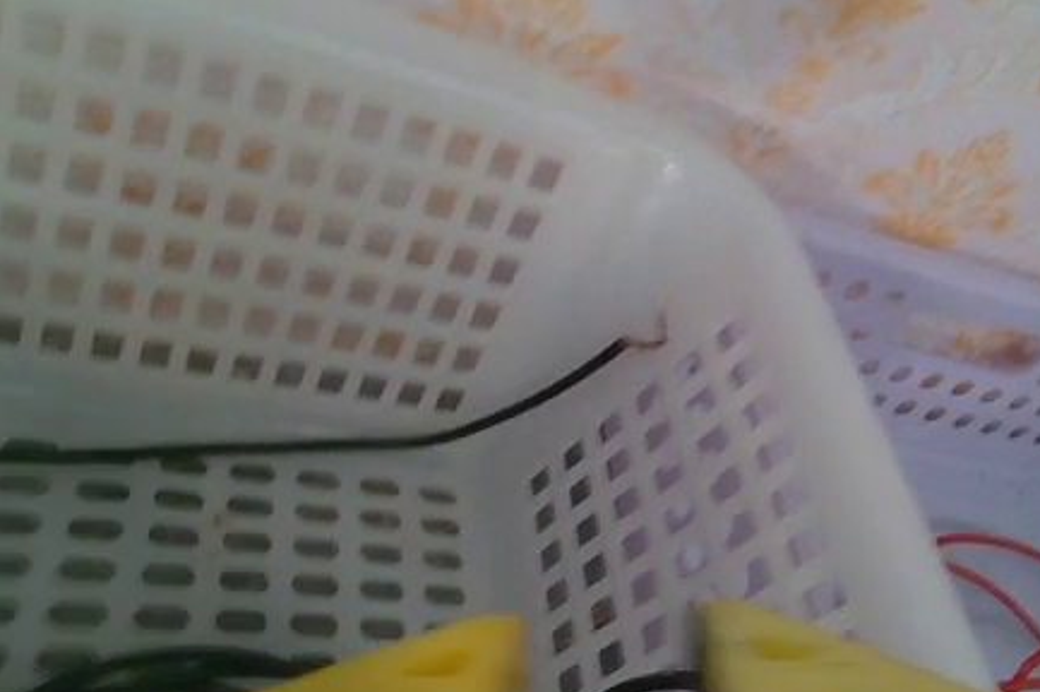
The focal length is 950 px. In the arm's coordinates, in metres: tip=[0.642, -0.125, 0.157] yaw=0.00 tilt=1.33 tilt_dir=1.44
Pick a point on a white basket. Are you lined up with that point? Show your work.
White basket: pixel (169, 195)
Spot straight below the gripper: below the image
Gap right in the image ≈ -0.070 m
Gap up in the image ≈ 0.118 m
Image right, in the arm's axes = (cos(yaw), sin(yaw)) = (cos(0.00), sin(0.00)) = (1.000, 0.000)
Image up, in the arm's axes = (-sin(yaw), cos(yaw)) = (0.000, 1.000)
Move = gap right × image right + gap up × image up = -0.070 × (1.000, 0.000) + 0.118 × (0.000, 1.000) = (-0.070, 0.118) m
New position = tip + move = (0.642, -0.125) + (-0.070, 0.118) = (0.572, -0.007) m
Distance to move = √((-0.070)² + 0.118²) = 0.137 m
Lined up (within 0.02 m)? 0.137 ≥ 0.02, so no
